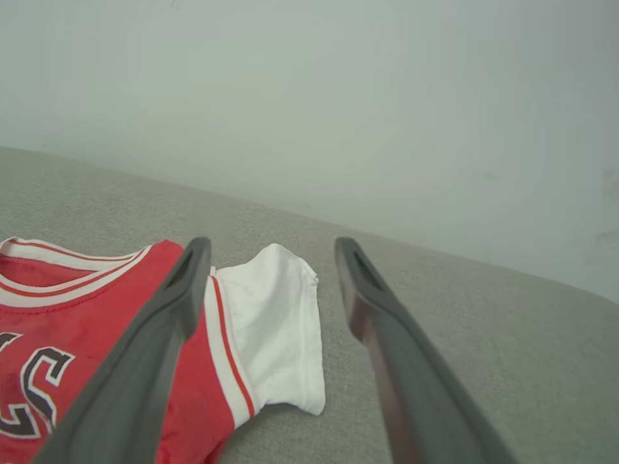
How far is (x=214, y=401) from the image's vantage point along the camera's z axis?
0.18 m

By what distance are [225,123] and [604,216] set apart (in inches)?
25.14

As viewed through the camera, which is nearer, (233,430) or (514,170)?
(233,430)

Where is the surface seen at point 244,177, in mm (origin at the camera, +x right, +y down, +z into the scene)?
(-127, -107, 599)

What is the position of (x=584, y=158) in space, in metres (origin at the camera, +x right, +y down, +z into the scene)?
(0.404, -0.109, 0.494)

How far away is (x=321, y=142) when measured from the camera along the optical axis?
0.55 meters

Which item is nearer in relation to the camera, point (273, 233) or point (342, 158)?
point (273, 233)

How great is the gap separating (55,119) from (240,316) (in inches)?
27.69

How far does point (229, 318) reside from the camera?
22.3 cm

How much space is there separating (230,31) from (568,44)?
476mm

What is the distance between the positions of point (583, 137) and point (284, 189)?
460 mm

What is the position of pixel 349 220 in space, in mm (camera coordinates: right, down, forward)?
(73, -23, 605)

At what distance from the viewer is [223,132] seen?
1.848 ft

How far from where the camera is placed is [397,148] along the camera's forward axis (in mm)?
531

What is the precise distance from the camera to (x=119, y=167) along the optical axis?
0.64 m

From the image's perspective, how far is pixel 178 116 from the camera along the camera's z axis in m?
0.56

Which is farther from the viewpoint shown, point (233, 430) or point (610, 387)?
point (610, 387)

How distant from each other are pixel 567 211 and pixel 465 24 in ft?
1.08

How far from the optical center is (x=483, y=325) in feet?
1.04

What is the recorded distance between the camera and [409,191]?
1.840ft

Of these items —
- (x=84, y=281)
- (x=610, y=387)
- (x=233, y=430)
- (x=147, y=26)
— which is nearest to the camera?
(x=233, y=430)

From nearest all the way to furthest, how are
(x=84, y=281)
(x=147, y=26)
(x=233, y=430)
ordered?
(x=233, y=430), (x=84, y=281), (x=147, y=26)

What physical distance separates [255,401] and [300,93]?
1.522 ft
